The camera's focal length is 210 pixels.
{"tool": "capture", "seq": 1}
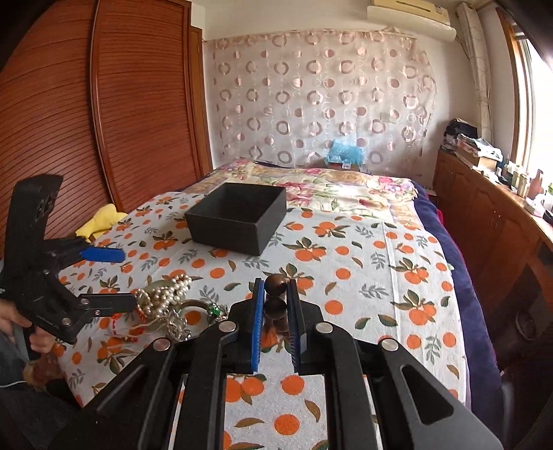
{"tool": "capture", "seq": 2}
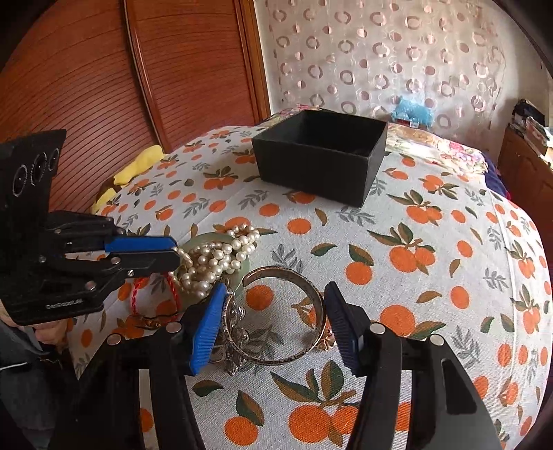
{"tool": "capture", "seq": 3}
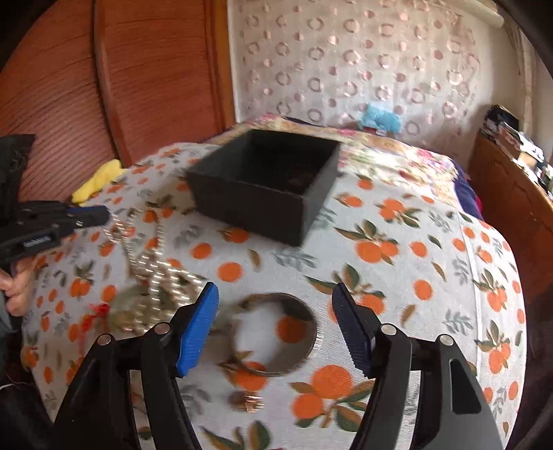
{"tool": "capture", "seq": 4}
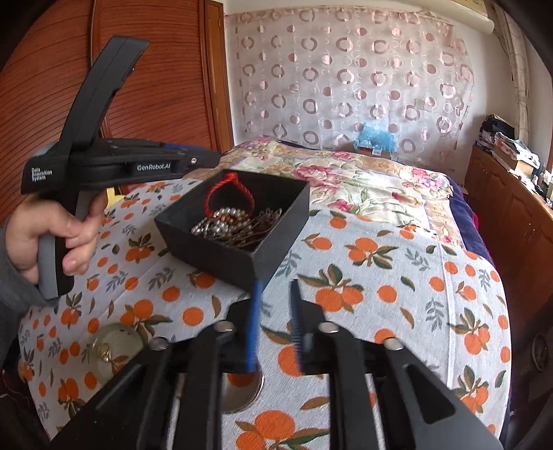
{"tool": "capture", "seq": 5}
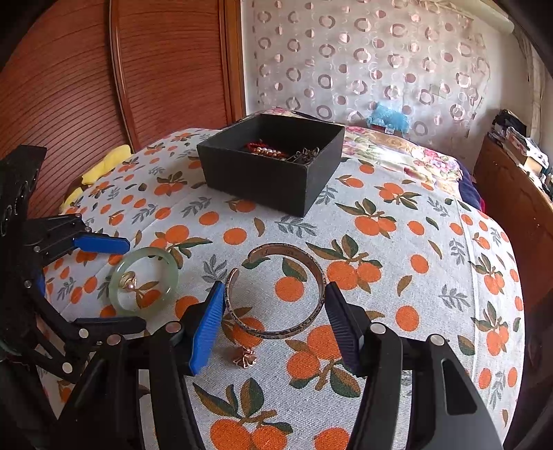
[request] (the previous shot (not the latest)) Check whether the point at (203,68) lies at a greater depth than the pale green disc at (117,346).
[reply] Yep.
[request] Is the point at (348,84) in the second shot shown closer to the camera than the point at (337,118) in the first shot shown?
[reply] Yep.
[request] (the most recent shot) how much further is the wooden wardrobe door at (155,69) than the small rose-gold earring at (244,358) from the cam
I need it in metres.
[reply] 0.53
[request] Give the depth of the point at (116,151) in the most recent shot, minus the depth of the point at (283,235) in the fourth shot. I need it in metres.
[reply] 0.32
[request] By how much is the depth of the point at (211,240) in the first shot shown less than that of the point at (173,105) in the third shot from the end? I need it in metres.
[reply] 0.53
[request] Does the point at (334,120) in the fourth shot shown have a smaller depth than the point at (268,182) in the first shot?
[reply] Nope.
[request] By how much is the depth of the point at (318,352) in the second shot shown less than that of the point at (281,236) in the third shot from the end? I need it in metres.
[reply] 0.07
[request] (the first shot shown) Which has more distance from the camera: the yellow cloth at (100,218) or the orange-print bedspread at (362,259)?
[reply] yellow cloth
